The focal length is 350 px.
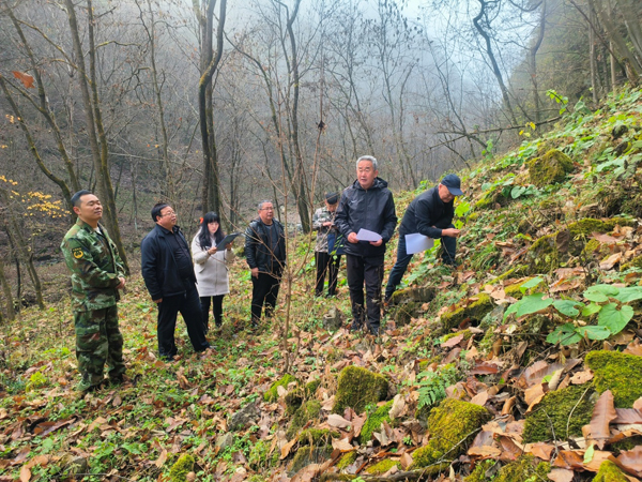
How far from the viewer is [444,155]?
26.3 metres

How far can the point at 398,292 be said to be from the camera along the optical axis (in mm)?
5059

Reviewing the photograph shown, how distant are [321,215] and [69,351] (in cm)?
515

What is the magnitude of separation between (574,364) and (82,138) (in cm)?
2920

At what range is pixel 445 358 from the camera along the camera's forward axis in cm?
307

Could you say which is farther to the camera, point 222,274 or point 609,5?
point 609,5

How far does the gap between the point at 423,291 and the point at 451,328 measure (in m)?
1.35

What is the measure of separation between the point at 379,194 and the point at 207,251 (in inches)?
120

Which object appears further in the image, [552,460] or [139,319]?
[139,319]

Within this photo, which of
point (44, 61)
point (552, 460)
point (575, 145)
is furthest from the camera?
point (44, 61)

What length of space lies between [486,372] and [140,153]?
27974mm

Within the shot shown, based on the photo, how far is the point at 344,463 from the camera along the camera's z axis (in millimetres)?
2391

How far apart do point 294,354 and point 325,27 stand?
17.0 meters

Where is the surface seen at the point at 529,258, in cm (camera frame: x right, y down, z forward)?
(225, 19, 379)

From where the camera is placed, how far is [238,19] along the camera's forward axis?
15.8 m

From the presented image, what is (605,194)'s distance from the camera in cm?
387

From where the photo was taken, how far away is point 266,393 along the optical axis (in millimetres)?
3855

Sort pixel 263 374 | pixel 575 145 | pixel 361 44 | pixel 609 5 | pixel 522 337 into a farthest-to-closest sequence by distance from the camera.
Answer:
pixel 361 44
pixel 609 5
pixel 575 145
pixel 263 374
pixel 522 337

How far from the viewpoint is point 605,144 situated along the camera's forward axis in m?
5.29

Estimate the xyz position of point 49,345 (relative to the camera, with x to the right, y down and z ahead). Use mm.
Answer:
(-5489, 2111, 7109)

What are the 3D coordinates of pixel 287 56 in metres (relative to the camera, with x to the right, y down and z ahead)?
(-1.50, -8.21, 15.63)

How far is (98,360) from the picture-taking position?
423 centimetres
